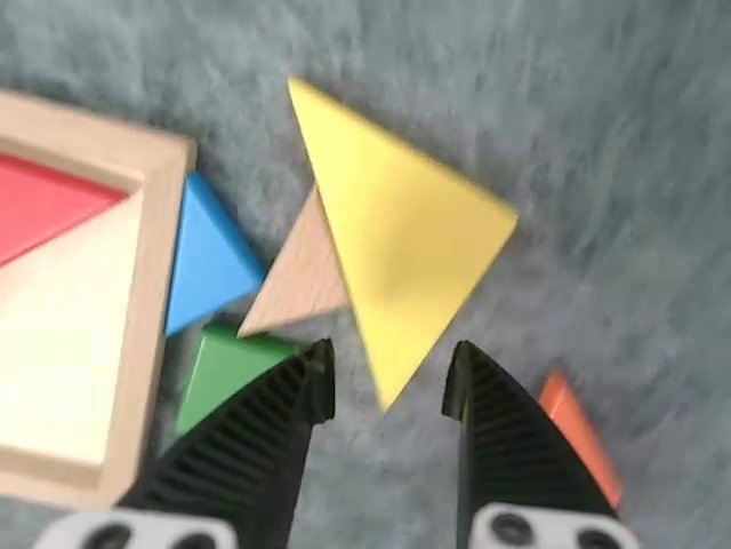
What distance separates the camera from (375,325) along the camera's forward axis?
0.473ft

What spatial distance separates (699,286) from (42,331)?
189mm

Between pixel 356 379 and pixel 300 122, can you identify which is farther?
pixel 356 379

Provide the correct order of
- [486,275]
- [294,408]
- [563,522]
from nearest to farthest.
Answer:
[563,522], [294,408], [486,275]

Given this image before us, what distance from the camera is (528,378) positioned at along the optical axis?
15.9 cm

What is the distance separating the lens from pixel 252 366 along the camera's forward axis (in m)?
0.15

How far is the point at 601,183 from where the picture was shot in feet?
0.46

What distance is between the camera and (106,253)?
14.4cm

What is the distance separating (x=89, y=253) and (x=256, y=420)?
8.0cm

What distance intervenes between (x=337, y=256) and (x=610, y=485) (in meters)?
0.11

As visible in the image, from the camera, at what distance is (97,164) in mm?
132

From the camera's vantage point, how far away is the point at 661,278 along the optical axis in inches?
5.78

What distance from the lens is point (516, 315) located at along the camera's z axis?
15.2 cm

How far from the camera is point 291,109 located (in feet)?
0.44

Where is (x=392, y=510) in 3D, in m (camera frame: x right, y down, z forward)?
(0.011, 0.082, 0.177)

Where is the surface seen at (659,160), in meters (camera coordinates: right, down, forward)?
(0.079, -0.028, 0.136)

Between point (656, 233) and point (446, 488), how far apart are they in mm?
103

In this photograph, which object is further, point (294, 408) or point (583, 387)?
point (583, 387)

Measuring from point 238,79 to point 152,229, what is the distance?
4.4cm

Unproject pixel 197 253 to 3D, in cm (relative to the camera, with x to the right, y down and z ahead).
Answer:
(-4.3, -0.4, 13.9)

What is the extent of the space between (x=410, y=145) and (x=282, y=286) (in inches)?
2.02

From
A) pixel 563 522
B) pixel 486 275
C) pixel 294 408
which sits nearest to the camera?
pixel 563 522

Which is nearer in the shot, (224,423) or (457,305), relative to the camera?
(224,423)
